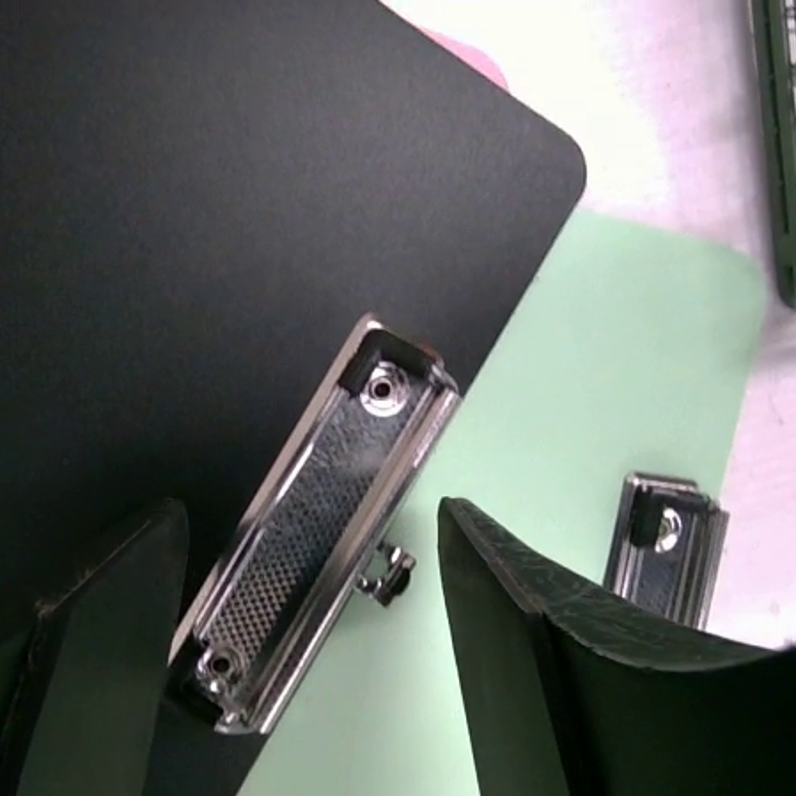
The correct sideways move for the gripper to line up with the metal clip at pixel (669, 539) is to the right.
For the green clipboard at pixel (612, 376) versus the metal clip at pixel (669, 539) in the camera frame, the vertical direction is up.
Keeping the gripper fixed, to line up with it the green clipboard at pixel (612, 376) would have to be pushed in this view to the left.
